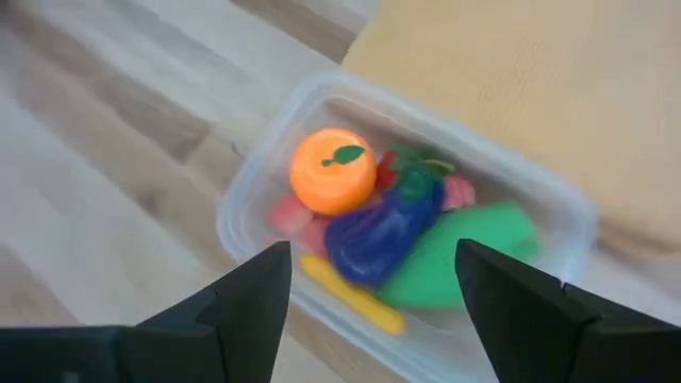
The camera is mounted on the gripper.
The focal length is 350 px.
[request] From the camera's view, which of the two is not the leftmost: the red strawberry at (292, 216) or the tupperware?
[reply] the tupperware
[request] Would a small move of the gripper to the camera's right take it farther from the tupperware?
[reply] no
[request] If the photo is cropped starting at the lower edge, would the tupperware be removed before the red strawberry at (292, 216)?
[reply] yes
